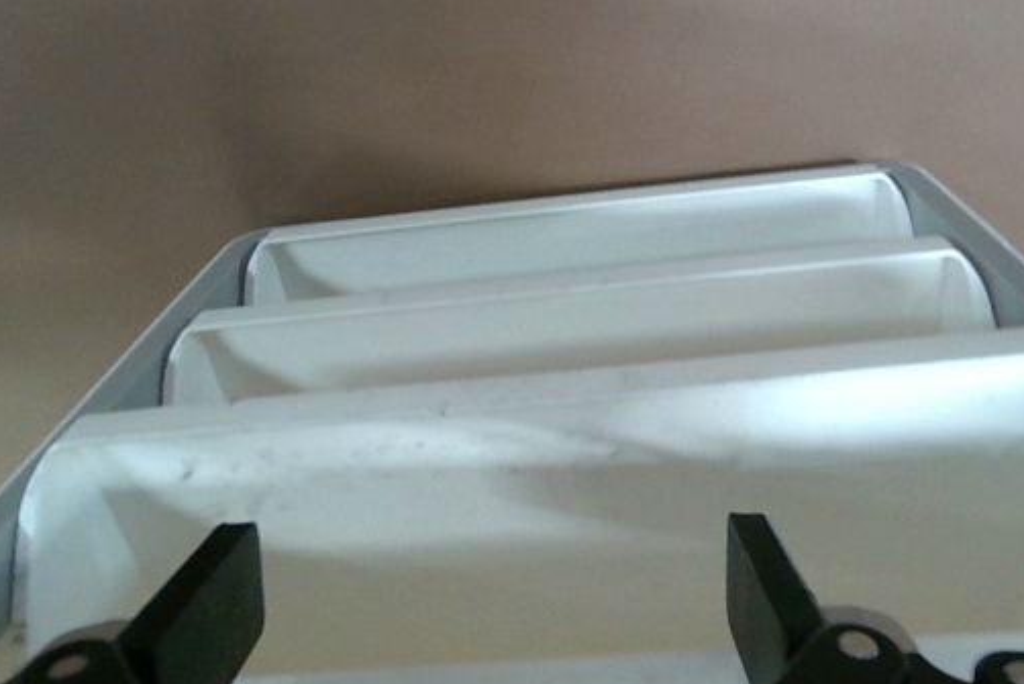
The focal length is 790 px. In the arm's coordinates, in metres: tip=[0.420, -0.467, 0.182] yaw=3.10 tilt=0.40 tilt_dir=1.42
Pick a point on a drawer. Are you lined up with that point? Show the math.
Drawer: pixel (586, 442)
Going straight down, the gripper lands at: (511, 433)
Gap right in the image: about 0.018 m
Gap up in the image: about -0.002 m
Image right, in the arm's axes = (cos(yaw), sin(yaw)) = (cos(3.10), sin(3.10)) = (-0.999, 0.042)
Image up, in the arm's axes = (-sin(yaw), cos(yaw)) = (-0.042, -0.999)
Move = gap right * image right + gap up * image up = 0.018 * (-0.999, 0.042) + (-0.002) * (-0.042, -0.999) = (-0.018, 0.003) m
Target = tip + move = (0.420, -0.467) + (-0.018, 0.003) = (0.402, -0.464) m
Length of the move = sqrt((-0.018)^2 + 0.003^2) = 0.018 m
Lined up (within 0.02 m)? 0.018 < 0.02, so yes
